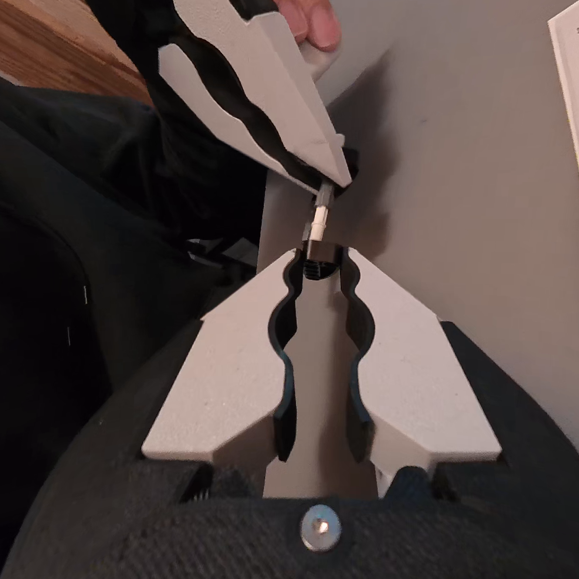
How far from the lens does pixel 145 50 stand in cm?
16.5

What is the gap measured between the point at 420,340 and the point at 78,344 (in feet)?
0.864

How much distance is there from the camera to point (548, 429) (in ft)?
0.208

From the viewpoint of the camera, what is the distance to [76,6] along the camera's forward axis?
0.687 m

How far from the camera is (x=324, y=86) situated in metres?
0.295

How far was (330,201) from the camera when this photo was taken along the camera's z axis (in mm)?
144

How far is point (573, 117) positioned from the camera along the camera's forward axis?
11.3cm

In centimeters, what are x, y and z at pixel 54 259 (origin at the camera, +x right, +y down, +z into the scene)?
(-18.0, -2.4, 29.1)

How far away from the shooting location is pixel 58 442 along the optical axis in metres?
0.246

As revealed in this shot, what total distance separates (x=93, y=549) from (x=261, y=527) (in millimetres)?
25

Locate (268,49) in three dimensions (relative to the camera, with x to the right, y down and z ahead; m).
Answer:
(-0.006, -0.083, 0.120)

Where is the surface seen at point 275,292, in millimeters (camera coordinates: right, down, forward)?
(-3, 1, 106)

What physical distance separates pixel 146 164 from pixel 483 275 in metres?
0.357

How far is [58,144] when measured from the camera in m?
0.351

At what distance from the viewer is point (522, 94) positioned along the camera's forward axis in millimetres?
134
